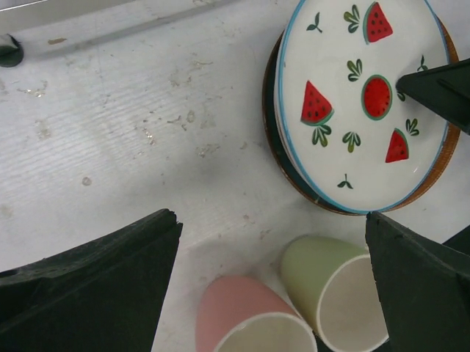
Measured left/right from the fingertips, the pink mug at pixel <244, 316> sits 0.02 m left.
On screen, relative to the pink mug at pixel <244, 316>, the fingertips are higher.
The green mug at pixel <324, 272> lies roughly 0.11 m from the fingertips.
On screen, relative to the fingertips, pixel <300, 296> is lower.
